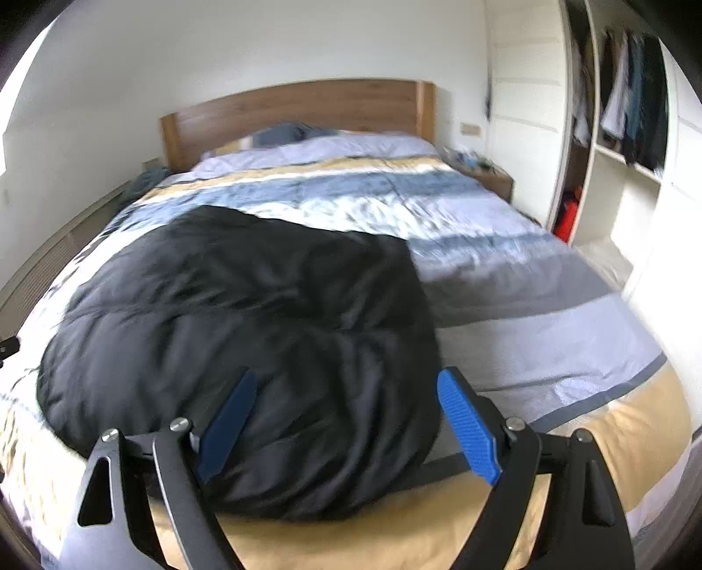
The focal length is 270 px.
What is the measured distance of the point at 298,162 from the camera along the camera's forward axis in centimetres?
125.2

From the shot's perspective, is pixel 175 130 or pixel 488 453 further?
pixel 175 130

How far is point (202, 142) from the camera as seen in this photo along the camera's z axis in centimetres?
140.6

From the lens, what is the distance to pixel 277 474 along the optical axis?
5.94 inches

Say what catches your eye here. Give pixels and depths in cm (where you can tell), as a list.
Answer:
- bedspread [527,307]: 37.9 cm
- wardrobe [623,132]
- bedside table [483,176]: 143.5 cm

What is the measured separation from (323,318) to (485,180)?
169.7 cm

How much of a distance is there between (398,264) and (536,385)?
247 millimetres

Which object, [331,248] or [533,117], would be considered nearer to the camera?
[331,248]

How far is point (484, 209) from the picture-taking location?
0.716 metres

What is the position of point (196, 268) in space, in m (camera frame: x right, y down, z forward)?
(-0.150, -0.027, 0.238)

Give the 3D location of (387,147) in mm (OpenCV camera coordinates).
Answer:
(213, -789, 1272)

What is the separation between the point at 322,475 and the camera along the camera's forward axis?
154mm

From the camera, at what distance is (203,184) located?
3.688 ft

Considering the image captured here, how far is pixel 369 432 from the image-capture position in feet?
0.552

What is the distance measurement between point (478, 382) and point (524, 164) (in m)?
1.682

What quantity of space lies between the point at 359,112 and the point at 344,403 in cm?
176.1

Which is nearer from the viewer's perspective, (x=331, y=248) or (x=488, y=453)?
(x=488, y=453)

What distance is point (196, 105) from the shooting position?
4.080 feet
